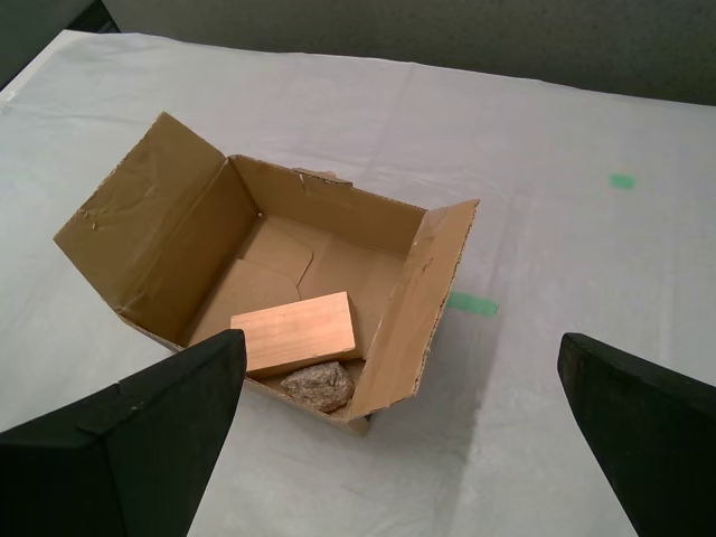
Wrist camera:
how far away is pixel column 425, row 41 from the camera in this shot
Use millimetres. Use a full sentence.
Pixel column 425, row 41 has a depth from the camera of 722 mm.
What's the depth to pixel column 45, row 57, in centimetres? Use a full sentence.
Pixel column 45, row 57 is at a depth of 78.1 cm.
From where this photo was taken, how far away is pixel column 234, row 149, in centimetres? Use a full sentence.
Pixel column 234, row 149 lies at roughly 61.8 cm from the camera.
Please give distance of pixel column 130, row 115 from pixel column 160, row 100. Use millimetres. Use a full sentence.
Measured in 3D, the distance from pixel column 130, row 115 to pixel column 160, row 100 is 53 mm.
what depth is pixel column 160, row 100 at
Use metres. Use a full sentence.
Along the camera's viewing axis, pixel column 160, row 100 is 0.688 m out.
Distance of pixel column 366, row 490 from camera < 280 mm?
No
